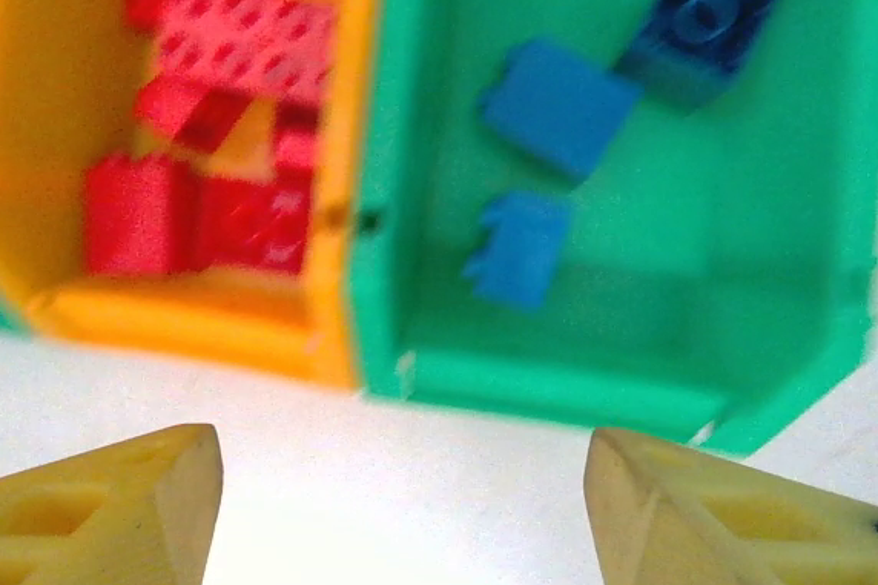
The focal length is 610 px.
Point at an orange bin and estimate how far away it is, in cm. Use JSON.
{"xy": [52, 69], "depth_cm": 19.3}
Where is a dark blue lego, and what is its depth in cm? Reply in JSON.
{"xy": [694, 43], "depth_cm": 17.2}
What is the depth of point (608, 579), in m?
0.086
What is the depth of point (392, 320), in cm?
16.3
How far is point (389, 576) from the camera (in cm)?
22.8
